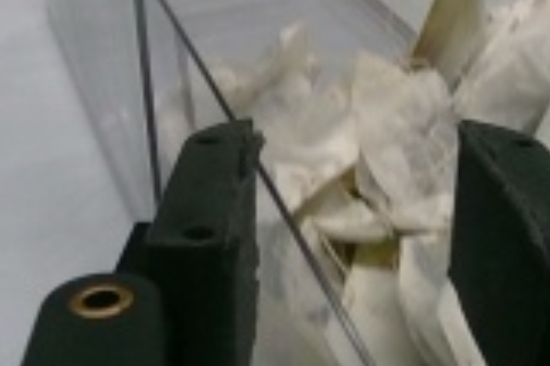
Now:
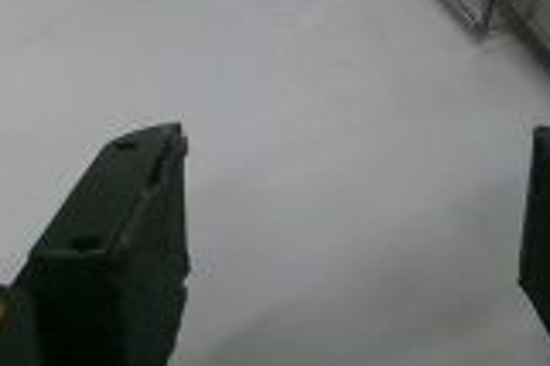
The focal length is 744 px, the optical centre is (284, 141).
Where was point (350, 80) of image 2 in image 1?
hidden
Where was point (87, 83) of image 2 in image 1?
out of view
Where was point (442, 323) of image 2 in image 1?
out of view
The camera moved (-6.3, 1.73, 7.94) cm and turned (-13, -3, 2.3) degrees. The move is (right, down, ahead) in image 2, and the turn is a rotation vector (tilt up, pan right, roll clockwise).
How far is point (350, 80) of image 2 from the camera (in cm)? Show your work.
In image 1: hidden, so can't triangulate
Depth by eye ≈ 15.1 cm
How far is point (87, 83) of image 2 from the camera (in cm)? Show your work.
In image 1: out of view, so can't triangulate
Depth by eye ≈ 15.2 cm
